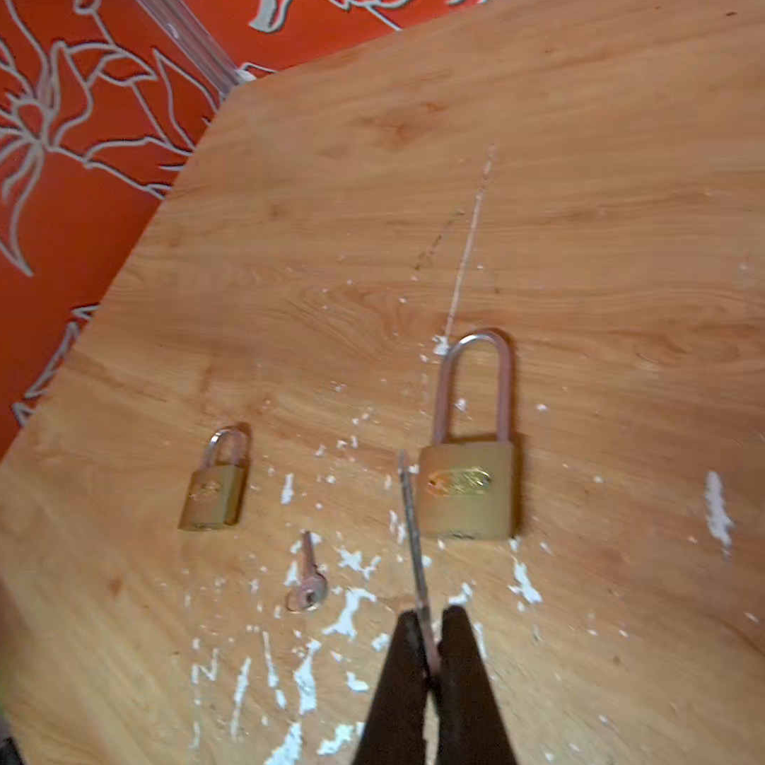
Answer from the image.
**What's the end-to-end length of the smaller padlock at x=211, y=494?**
3.0 in

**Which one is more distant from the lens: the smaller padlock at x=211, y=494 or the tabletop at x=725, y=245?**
The smaller padlock

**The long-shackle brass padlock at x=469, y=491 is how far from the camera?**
9.7 in

